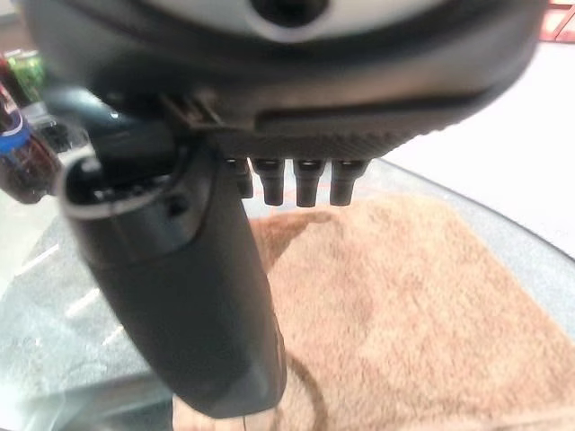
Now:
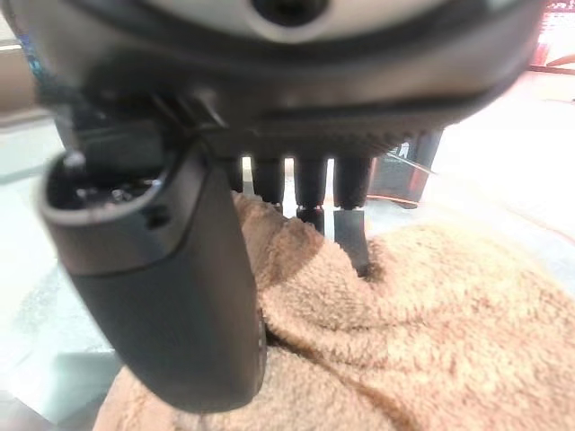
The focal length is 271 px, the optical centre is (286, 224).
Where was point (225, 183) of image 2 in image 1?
on the gripper
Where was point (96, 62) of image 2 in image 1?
on the gripper
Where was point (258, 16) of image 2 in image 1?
on the gripper
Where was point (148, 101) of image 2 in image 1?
on the gripper
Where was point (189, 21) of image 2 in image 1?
on the gripper
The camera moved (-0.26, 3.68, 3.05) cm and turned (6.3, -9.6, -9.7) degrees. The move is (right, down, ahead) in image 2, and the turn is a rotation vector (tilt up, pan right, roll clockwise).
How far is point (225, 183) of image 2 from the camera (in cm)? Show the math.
Same point in image 1: it moves with the camera, so can't triangulate
Depth by eye ≈ 5.9 cm
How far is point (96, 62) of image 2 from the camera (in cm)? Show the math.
Same point in image 1: it moves with the camera, so can't triangulate
Depth by eye ≈ 4.4 cm
